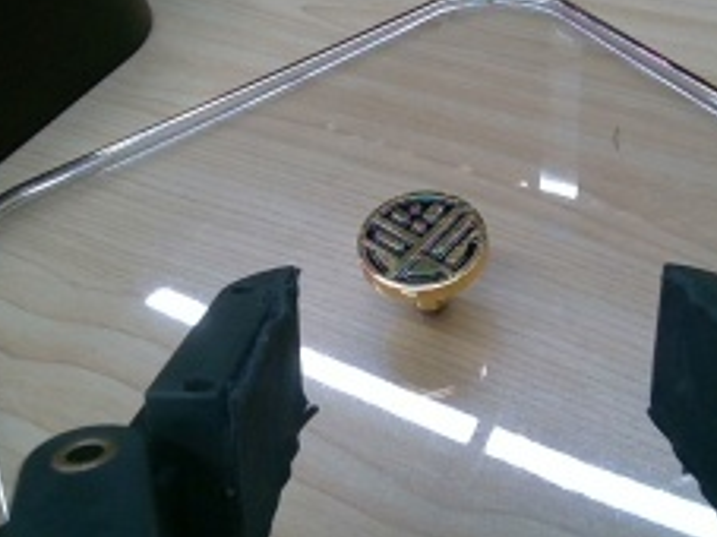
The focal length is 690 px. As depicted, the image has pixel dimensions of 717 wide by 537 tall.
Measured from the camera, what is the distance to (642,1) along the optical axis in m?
0.271

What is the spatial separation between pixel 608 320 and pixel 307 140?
124mm

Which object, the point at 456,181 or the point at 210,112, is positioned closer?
the point at 456,181

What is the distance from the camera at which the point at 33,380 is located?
0.660 ft

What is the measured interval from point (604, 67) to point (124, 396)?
0.198 m

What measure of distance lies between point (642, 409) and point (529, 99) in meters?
0.125

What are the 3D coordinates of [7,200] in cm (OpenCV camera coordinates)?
(-12.2, -2.4, 25.1)

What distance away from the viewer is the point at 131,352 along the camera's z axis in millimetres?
202

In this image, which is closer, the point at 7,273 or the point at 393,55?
the point at 7,273

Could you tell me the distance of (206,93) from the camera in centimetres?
27.7

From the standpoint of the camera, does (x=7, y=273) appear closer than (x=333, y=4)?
Yes

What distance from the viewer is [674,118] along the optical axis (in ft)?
0.740

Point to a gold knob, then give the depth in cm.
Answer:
[424,244], 17.0 cm

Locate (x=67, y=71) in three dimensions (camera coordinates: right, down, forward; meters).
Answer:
(-0.113, -0.078, 0.279)

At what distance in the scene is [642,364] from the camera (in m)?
0.170

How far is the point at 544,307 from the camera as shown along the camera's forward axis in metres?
0.187

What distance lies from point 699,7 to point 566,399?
18.7cm

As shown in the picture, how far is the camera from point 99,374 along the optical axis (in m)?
0.199
